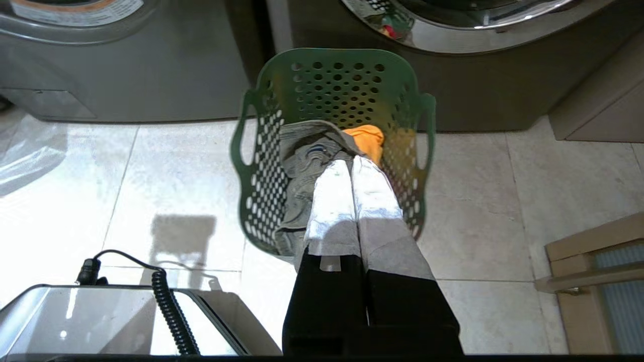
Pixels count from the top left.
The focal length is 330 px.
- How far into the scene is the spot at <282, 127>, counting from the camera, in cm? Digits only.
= 67.6
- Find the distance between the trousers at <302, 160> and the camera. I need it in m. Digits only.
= 0.663
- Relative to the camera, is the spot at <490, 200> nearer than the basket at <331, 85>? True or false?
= false
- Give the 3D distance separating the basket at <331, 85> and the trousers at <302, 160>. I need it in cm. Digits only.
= 16.5
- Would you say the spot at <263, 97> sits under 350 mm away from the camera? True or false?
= false
